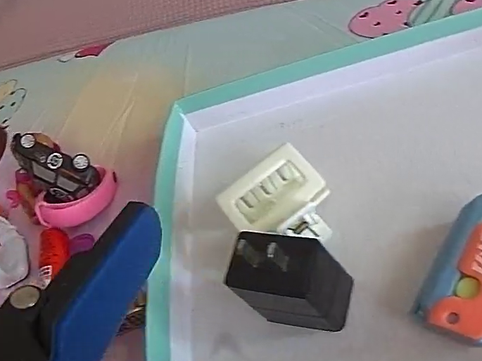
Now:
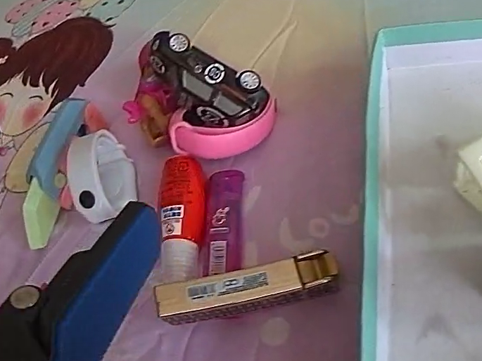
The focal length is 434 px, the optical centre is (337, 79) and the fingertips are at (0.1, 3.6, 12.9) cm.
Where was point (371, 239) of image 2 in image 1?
[158, 278]
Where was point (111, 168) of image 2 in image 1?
[9, 245]
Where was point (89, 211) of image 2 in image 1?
out of view
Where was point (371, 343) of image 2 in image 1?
out of view
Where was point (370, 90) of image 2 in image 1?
[163, 155]
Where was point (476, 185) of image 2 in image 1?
[233, 224]
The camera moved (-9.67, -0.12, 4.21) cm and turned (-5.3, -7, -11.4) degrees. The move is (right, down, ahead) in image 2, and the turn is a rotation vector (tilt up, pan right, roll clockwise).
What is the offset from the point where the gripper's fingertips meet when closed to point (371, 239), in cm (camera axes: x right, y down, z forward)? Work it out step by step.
In image 1: (158, 278)
Lens distortion: too large to triangulate
Depth by eye: about 16.4 cm
Right of the camera: about 1.4 cm
Down from the camera: about 6.4 cm
From the fingertips = (right, down, depth) - fingertips = (1.4, 6.4, 16.4) - (0.1, 3.6, 12.9) = (1.3, 2.8, 3.5) cm
Is that point where the fingertips would close? no
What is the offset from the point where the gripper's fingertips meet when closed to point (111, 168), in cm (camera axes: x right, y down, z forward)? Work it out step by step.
In image 1: (9, 245)
Lens distortion: too large to triangulate
Depth by eye: about 23.3 cm
Right of the camera: about -13.6 cm
Down from the camera: about 5.4 cm
From the fingertips = (right, down, depth) - fingertips = (-13.6, 5.4, 23.3) - (0.1, 3.6, 12.9) = (-13.7, 1.8, 10.4) cm
Is that point where the fingertips would close? no
